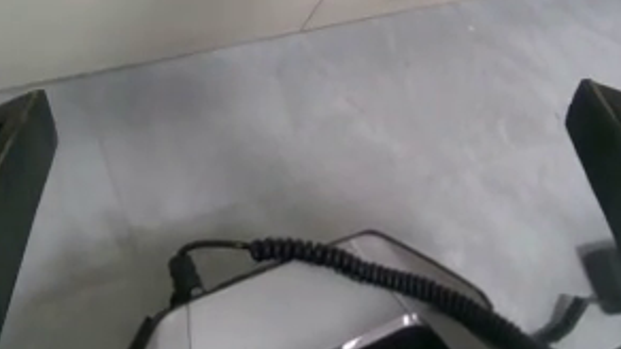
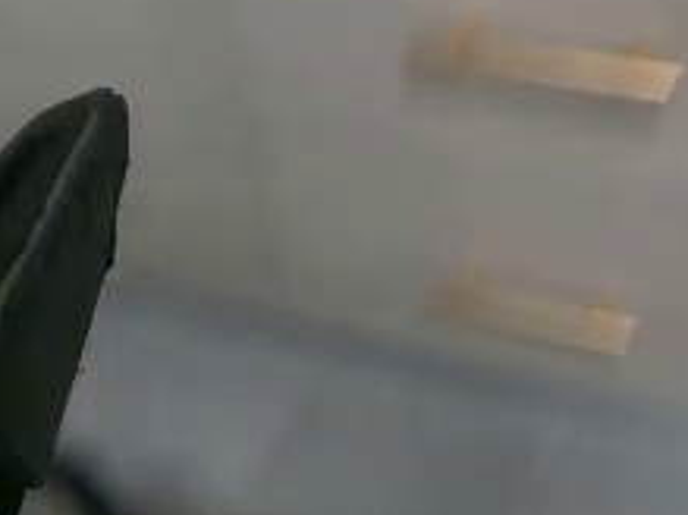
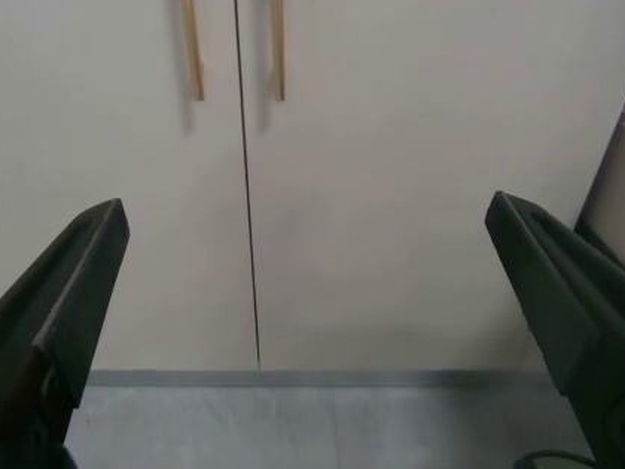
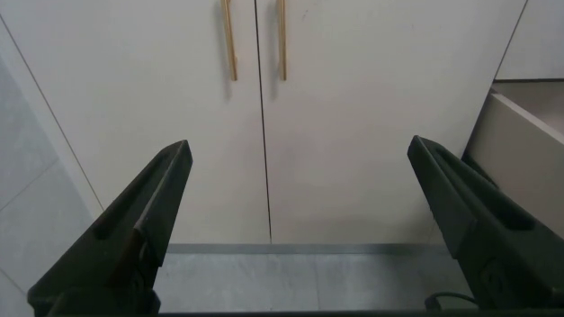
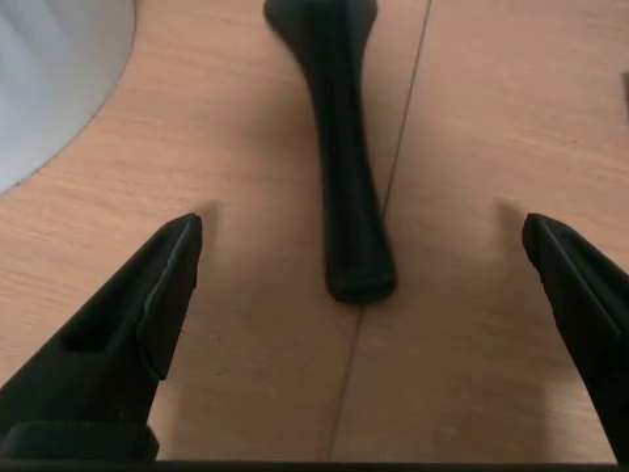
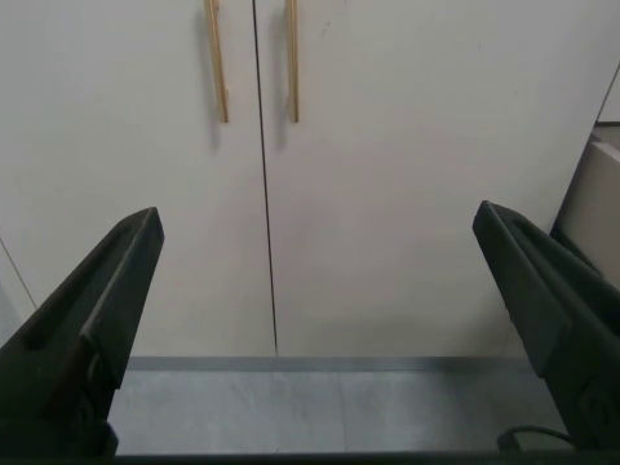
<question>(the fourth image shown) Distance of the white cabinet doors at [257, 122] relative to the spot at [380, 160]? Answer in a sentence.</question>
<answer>The white cabinet doors at [257, 122] lie at a distance from the spot at [380, 160] of about 239 millimetres.</answer>
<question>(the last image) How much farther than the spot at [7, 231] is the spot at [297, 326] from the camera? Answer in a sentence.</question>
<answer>The spot at [297, 326] is more remote from the camera than the spot at [7, 231] by 126 millimetres.</answer>
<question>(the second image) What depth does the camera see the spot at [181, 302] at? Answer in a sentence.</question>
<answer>The range from the camera to the spot at [181, 302] is 880 millimetres.</answer>
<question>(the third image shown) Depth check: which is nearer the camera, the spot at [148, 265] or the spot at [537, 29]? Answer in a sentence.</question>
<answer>Of the spot at [148, 265] and the spot at [537, 29], the one in front from the camera's view is the spot at [537, 29].</answer>
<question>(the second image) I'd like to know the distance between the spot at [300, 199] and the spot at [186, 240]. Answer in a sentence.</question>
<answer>The straight-line distance between the spot at [300, 199] and the spot at [186, 240] is 136 millimetres.</answer>
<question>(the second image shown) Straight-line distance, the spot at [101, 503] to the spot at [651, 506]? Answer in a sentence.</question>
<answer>As the crow flies, the spot at [101, 503] to the spot at [651, 506] is 410 millimetres.</answer>
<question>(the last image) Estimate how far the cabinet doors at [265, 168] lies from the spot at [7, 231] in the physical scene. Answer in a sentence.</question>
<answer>The segment joining the spot at [7, 231] and the cabinet doors at [265, 168] has a length of 355 millimetres.</answer>
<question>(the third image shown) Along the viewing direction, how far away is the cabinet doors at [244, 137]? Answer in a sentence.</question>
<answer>The range from the camera to the cabinet doors at [244, 137] is 481 millimetres.</answer>
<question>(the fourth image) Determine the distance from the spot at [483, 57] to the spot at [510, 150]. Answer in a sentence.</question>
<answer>The distance from the spot at [483, 57] to the spot at [510, 150] is 150 millimetres.</answer>
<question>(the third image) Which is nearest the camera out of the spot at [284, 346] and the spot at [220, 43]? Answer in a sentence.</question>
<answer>Of the spot at [284, 346] and the spot at [220, 43], the shallower in depth is the spot at [220, 43].</answer>
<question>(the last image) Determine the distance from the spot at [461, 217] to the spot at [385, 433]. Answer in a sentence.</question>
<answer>Going straight from the spot at [461, 217] to the spot at [385, 433] covers 384 millimetres.</answer>
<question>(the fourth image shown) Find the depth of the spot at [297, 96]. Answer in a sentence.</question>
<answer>The distance between the lens and the spot at [297, 96] is 474 millimetres.</answer>
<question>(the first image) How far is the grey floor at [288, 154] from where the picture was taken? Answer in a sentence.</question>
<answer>Measured from the camera, the grey floor at [288, 154] is 910 millimetres away.</answer>
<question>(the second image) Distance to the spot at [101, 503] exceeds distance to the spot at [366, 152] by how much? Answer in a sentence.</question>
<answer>How much farther the spot at [101, 503] is than the spot at [366, 152] from the camera: 189 millimetres.</answer>
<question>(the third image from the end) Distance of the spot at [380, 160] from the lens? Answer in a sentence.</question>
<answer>The spot at [380, 160] is at a depth of 549 millimetres.</answer>
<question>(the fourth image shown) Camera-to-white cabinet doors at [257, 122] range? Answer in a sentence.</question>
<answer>The depth of the white cabinet doors at [257, 122] is 501 millimetres.</answer>
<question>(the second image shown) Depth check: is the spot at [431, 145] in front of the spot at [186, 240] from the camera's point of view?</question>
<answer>yes</answer>
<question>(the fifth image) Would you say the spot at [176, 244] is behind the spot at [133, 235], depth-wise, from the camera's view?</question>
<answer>no</answer>
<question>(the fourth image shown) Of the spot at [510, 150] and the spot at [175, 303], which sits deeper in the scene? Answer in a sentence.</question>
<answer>Between the spot at [510, 150] and the spot at [175, 303], the greater distance from the camera belongs to the spot at [175, 303].</answer>
